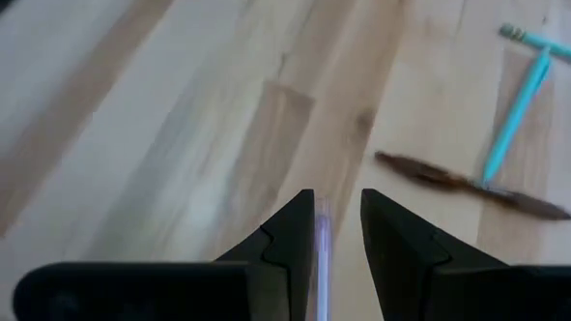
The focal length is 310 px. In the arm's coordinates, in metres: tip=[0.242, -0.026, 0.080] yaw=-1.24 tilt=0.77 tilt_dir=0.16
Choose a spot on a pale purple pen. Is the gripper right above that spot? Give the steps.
Pale purple pen: pixel (322, 239)
Where the gripper would land: (303, 238)
Error right in the image ≈ 0.011 m
Error up in the image ≈ -0.001 m
Image right, in the arm's axes = (cos(yaw), sin(yaw)) = (cos(-1.24), sin(-1.24)) = (0.325, -0.946)
Image up, in the arm's axes = (-sin(yaw), cos(yaw)) = (0.946, 0.325)
Move = error right × image right + error up × image up = 0.011 × (0.325, -0.946) + (-0.001) × (0.946, 0.325) = (0.003, -0.011) m
Target = tip + move = (0.242, -0.026) + (0.003, -0.011) = (0.245, -0.037) m
Distance to move = √(0.003² + (-0.011)²) = 0.011 m
Lined up (within 0.02 m)? 0.011 < 0.02, so yes
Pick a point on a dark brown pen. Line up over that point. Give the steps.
Dark brown pen: pixel (473, 186)
Where the gripper would land: (303, 238)
Error right in the image ≈ 0.116 m
Error up in the image ≈ 0.036 m
Image right, in the arm's axes = (cos(yaw), sin(yaw)) = (cos(-1.24), sin(-1.24)) = (0.325, -0.946)
Image up, in the arm's axes = (-sin(yaw), cos(yaw)) = (0.946, 0.325)
Move = error right × image right + error up × image up = 0.116 × (0.325, -0.946) + 0.036 × (0.946, 0.325) = (0.072, -0.098) m
Target = tip + move = (0.242, -0.026) + (0.072, -0.098) = (0.314, -0.124) m
Distance to move = √(0.072² + (-0.098)²) = 0.122 m
Lined up to begin with (within 0.02 m)? 0.122 ≥ 0.02, so no
